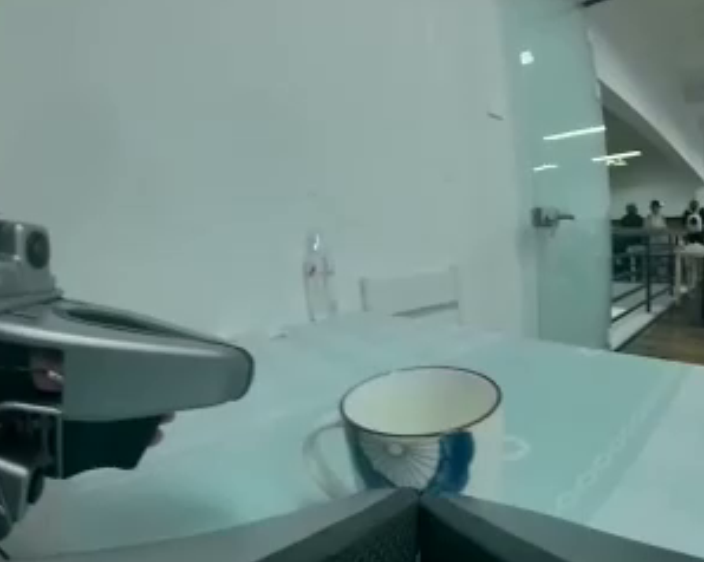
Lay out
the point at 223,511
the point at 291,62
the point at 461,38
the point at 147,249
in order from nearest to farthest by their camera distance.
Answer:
the point at 223,511, the point at 147,249, the point at 291,62, the point at 461,38

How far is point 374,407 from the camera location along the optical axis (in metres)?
0.175

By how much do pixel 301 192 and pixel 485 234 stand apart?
66.3cm

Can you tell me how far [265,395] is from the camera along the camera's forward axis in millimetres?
428

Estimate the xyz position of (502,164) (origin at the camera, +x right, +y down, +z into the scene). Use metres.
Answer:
(0.537, -0.441, 1.209)

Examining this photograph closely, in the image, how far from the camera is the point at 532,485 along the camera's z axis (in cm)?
19.5

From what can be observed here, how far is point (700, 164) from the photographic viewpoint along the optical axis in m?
2.687

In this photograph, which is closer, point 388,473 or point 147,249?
point 388,473

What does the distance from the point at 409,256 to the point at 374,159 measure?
0.933ft

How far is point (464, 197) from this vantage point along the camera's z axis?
1107 millimetres

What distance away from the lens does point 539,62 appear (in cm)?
117.6

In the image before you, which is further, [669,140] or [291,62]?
[669,140]

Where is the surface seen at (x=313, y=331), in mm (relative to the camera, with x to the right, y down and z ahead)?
(-82, 104, 740)

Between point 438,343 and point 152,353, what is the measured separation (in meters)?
0.475

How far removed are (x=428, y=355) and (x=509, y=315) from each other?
0.890m

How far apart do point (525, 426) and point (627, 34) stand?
287.2cm

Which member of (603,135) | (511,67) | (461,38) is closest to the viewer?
(461,38)

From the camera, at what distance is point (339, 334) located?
2.294 ft

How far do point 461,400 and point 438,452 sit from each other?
0.054 metres

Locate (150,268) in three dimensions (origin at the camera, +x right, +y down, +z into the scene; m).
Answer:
(-0.402, -0.029, 0.687)

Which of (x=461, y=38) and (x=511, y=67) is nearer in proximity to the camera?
(x=461, y=38)

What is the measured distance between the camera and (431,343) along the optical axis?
0.553m

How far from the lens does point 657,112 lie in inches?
94.27
